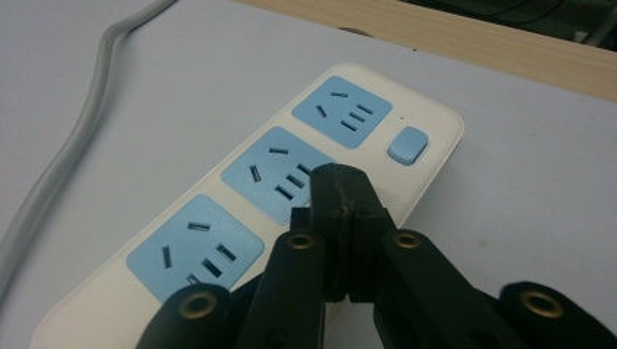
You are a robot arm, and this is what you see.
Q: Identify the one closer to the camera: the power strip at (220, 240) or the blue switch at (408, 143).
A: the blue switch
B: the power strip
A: B
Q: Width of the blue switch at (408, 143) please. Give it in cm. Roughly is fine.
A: 1 centimeter
